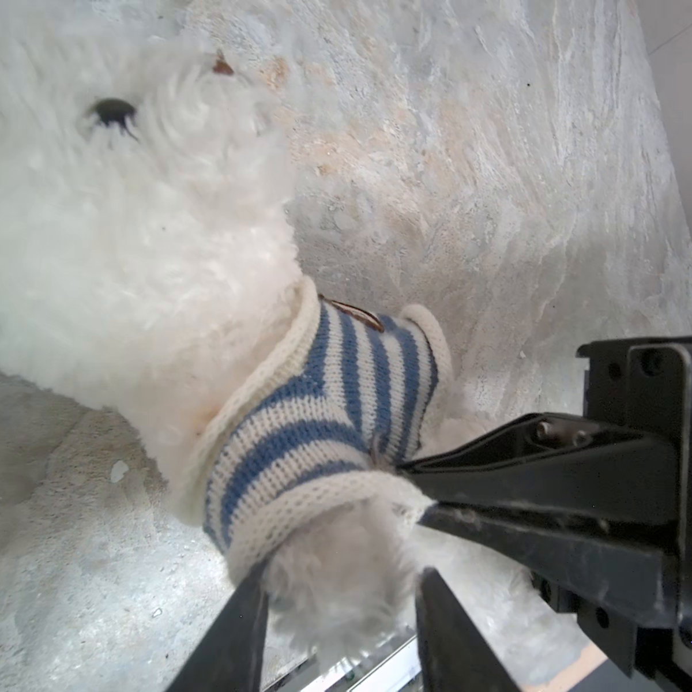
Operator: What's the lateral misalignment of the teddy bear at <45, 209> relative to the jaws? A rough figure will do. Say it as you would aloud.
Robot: seven centimetres left
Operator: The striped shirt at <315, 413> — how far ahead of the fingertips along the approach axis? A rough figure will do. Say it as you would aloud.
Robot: three centimetres
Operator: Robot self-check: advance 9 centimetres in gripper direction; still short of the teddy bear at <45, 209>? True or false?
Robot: false
